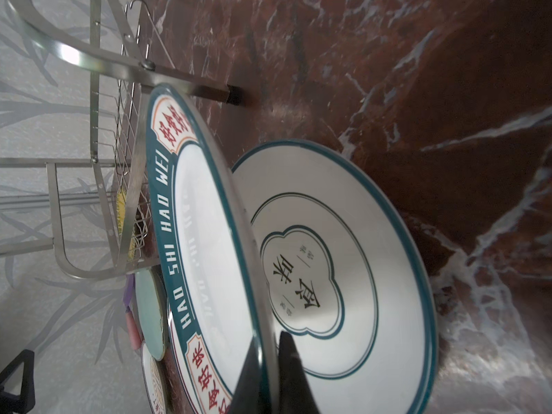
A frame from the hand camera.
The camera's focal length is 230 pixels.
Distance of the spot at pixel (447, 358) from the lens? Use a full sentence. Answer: The distance between the lens and the spot at pixel (447, 358) is 0.121 m.
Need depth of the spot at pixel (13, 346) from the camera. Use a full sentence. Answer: The spot at pixel (13, 346) sits 0.607 m from the camera.
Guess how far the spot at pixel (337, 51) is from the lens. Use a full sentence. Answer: In camera coordinates, the spot at pixel (337, 51) has a depth of 0.150 m.
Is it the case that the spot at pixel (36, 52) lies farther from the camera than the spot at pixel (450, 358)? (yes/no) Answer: yes
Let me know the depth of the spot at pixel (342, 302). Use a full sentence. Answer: The spot at pixel (342, 302) is at a depth of 0.158 m.
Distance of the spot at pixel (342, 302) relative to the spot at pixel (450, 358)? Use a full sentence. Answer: Taking depth into account, the spot at pixel (450, 358) and the spot at pixel (342, 302) are 0.059 m apart.
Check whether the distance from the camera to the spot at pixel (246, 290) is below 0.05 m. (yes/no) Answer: no
